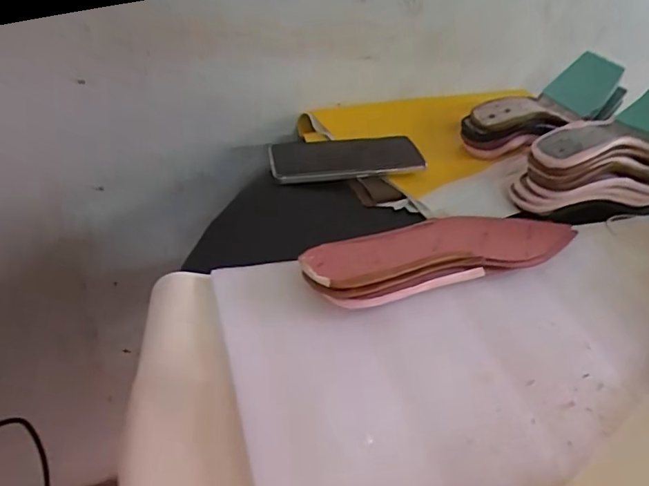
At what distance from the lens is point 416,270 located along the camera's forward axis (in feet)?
1.275

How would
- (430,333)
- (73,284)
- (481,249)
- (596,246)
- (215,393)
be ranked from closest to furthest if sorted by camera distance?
1. (215,393)
2. (430,333)
3. (481,249)
4. (596,246)
5. (73,284)

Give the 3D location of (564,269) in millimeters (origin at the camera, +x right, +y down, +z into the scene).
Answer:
(207, 23, 431)

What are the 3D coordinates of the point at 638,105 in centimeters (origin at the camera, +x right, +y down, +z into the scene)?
(34.9, -15.3, 55.5)

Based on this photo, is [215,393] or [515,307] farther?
[515,307]

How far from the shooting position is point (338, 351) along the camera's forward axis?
13.44 inches

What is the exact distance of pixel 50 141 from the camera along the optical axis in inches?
21.61

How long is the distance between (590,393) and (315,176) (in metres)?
0.302

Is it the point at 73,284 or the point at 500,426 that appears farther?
the point at 73,284

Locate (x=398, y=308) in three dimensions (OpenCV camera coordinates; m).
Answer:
(0.055, 0.049, 0.370)

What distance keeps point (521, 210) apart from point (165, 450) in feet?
1.340

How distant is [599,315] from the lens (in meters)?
0.400

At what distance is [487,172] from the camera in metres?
0.559

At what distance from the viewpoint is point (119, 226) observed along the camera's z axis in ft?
1.957

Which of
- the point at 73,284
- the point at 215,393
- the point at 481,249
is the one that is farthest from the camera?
the point at 73,284

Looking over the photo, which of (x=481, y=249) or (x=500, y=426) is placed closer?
(x=500, y=426)

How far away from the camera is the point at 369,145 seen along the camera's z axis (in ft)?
1.917

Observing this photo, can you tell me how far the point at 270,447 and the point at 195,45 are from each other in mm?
408

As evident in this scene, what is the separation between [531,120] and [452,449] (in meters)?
0.423

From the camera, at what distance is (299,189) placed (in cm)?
50.5

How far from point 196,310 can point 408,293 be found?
158 mm

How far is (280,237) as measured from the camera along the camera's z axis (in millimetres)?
528

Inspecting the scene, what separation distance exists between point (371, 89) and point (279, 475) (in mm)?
525
